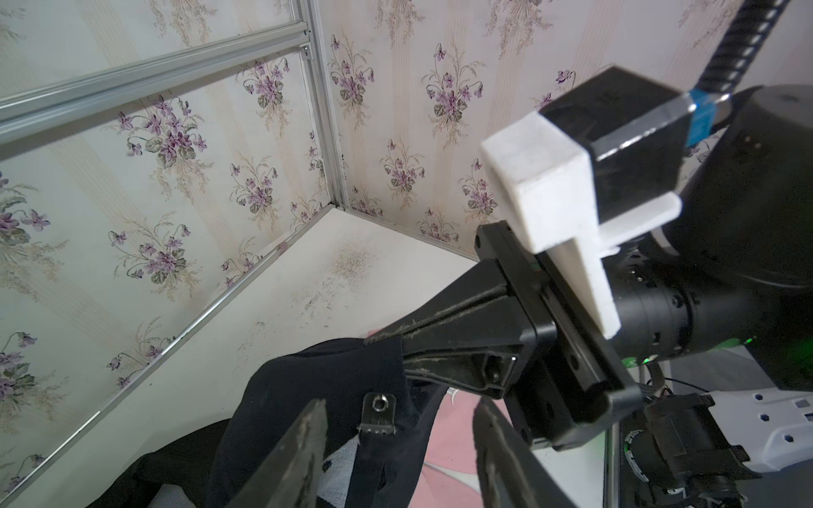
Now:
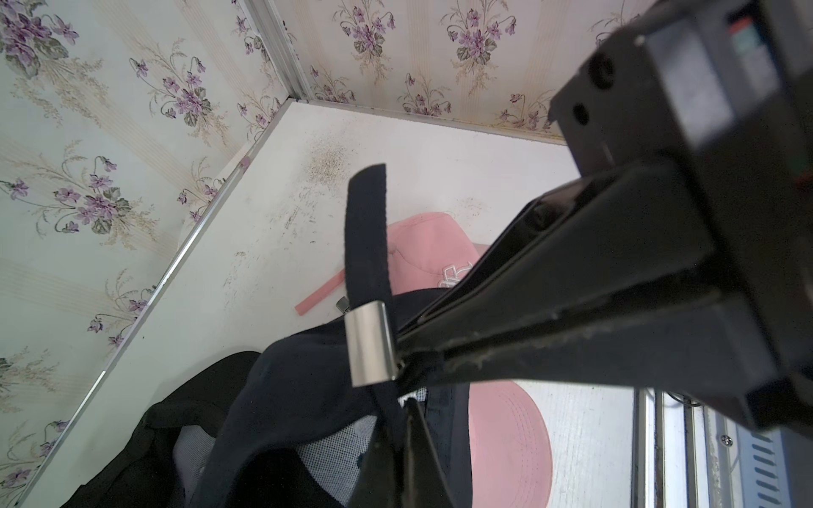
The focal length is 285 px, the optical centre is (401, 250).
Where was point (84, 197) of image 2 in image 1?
[158, 252]
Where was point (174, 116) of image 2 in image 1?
[244, 204]
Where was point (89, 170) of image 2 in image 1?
[171, 233]
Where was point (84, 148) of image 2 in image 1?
[175, 217]
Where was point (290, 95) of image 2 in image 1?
[331, 202]
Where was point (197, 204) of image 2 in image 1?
[234, 273]
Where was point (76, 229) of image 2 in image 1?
[141, 276]
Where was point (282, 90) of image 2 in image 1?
[327, 197]
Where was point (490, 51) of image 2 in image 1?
[492, 207]
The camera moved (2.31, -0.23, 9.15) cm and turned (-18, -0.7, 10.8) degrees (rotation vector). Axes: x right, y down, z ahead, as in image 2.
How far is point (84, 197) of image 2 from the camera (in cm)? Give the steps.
In image 1: (158, 252)
Lens distortion: small
Corrected for the turn = (158, 252) rotated by (18, 0.7, -10.8) degrees = (155, 208)
Shift in x = 155 - 84 = 71 px
Pixels from centre = 155 - 401 = -246 px
Depth = (focal length * move right - pixels from centre * move ahead) / shift = (285 * 2.31 - (-246) * 9.15) / 71 = (658.35 - (-2250.9)) / 71 = 2909.25 / 71 = 41.0 cm
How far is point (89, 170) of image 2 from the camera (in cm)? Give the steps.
In image 1: (171, 233)
Lens distortion: small
Corrected for the turn = (171, 233) rotated by (18, 0.7, -10.8) degrees = (159, 186)
Shift in x = 159 - 89 = 70 px
Pixels from centre = 159 - 401 = -242 px
Depth = (focal length * move right - pixels from centre * move ahead) / shift = (285 * 2.31 - (-242) * 9.15) / 70 = (658.35 - (-2214.3)) / 70 = 2872.65 / 70 = 41.0 cm
